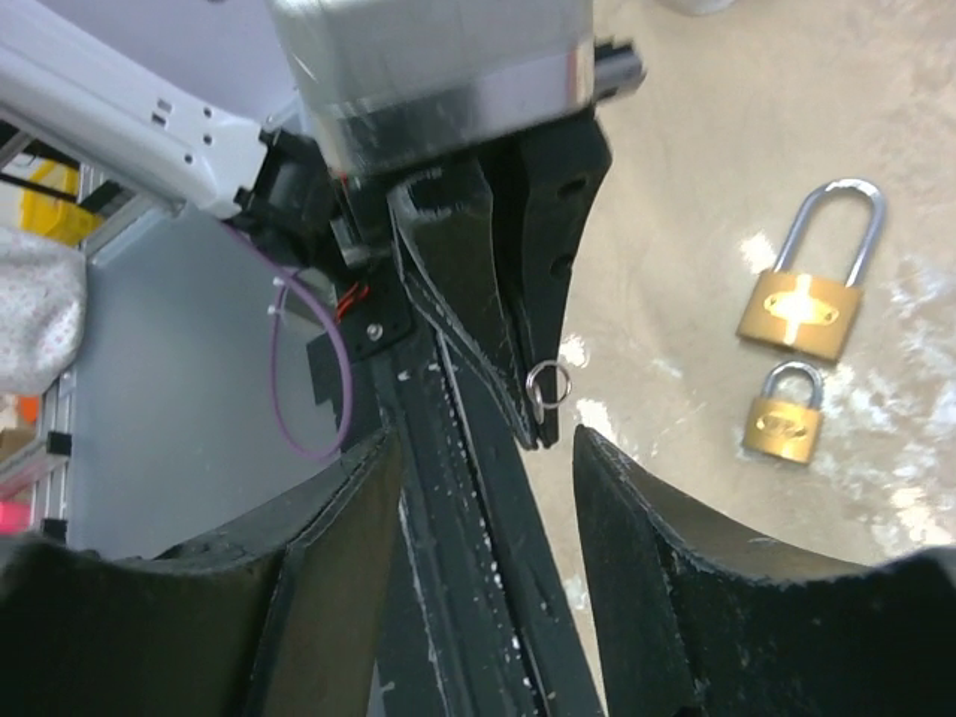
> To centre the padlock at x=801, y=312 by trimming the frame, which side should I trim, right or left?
Left.
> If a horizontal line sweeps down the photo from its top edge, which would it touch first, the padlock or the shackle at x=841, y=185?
The shackle.
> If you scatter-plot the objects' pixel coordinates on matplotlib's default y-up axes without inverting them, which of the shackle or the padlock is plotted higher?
The padlock.
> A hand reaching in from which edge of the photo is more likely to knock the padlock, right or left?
Right.
